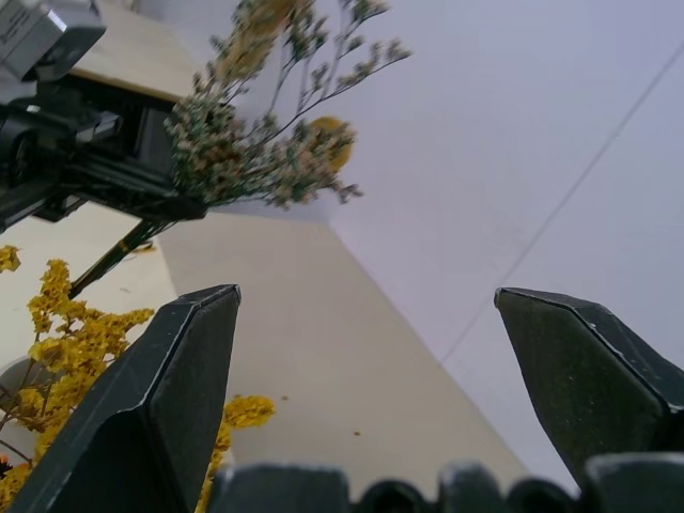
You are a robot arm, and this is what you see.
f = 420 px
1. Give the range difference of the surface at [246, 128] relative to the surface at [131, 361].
By about 13.9 centimetres.
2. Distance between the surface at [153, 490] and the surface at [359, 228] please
Estimated: 78.0 centimetres.
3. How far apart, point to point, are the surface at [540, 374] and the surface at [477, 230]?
Straight line: 58.5 centimetres.
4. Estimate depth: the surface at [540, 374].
8.6 centimetres, roughly.
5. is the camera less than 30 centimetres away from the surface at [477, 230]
No.
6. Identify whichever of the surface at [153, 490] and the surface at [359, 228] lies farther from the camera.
The surface at [359, 228] is the farther one.
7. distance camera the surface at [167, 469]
The surface at [167, 469] sits about 6.3 centimetres away.
